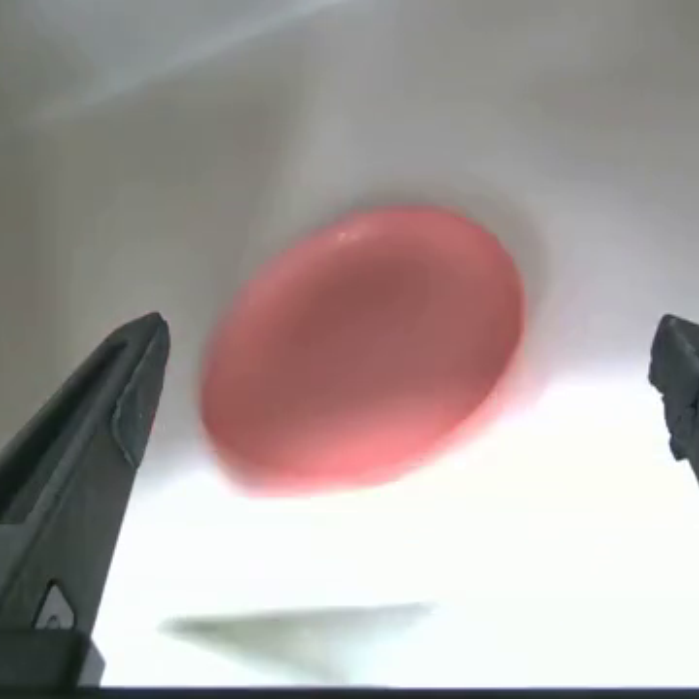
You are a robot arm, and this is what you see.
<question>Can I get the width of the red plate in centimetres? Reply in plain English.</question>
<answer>Around 16.3 cm across.</answer>
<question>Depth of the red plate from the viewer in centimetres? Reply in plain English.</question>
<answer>About 29.6 cm.</answer>
